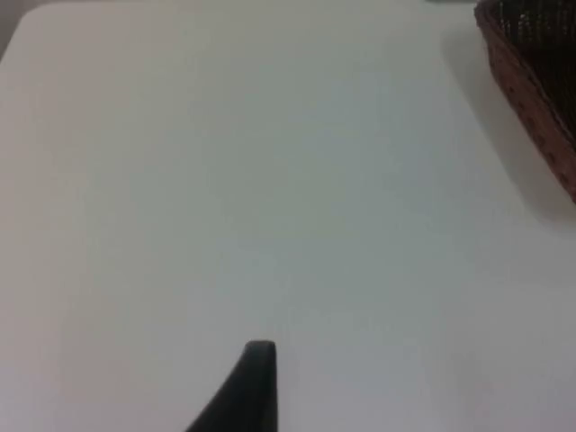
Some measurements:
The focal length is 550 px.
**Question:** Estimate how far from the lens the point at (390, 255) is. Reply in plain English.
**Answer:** I'd say 18.4in.

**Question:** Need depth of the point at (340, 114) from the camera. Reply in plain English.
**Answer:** About 22.7in from the camera.

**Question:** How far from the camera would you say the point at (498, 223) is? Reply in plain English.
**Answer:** About 19.2in.

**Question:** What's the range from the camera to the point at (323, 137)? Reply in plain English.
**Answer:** That's 21.9in.

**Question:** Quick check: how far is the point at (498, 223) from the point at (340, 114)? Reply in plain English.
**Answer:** ~7.7in

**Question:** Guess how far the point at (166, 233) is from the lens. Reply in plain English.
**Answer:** That's 19.0in.

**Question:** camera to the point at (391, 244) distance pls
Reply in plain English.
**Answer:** Somewhere near 18.7in.

